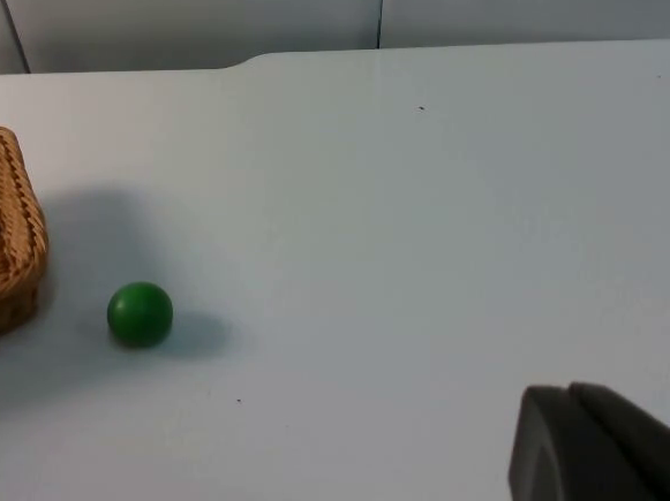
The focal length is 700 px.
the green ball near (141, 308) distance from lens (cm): 46.6
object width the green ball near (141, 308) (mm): 42
